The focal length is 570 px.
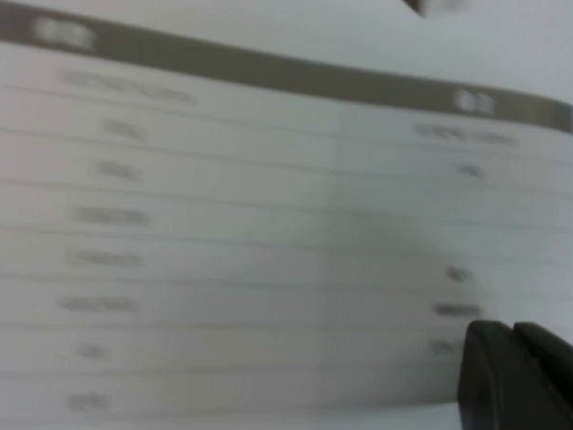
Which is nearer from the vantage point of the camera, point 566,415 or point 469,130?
point 566,415

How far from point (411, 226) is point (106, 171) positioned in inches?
2.62

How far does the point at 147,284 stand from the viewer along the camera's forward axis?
113mm

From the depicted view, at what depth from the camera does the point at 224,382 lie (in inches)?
4.35

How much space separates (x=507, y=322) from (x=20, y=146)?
0.376 ft

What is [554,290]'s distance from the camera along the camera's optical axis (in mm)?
147

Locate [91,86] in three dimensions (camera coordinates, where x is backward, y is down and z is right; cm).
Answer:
(-11.5, -2.6, -3.9)

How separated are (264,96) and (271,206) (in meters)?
0.03

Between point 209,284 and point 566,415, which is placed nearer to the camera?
point 566,415

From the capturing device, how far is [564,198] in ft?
0.50

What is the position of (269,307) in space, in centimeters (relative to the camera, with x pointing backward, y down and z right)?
(-11.3, 1.9, -0.3)

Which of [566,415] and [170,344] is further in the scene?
[170,344]

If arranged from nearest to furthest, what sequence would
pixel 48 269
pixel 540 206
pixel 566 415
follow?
pixel 566 415 < pixel 48 269 < pixel 540 206

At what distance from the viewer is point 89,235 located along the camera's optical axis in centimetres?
11.1

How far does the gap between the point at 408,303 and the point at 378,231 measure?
18 mm

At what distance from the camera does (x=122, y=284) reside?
111 mm

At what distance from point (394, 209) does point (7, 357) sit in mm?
83

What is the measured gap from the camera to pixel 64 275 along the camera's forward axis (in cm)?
10.8

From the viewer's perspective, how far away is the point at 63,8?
0.12 m

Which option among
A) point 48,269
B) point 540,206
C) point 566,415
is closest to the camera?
point 566,415

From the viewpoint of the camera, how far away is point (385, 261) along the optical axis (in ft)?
0.41

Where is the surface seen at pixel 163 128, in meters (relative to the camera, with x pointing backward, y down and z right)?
(-0.118, -0.018, -0.025)
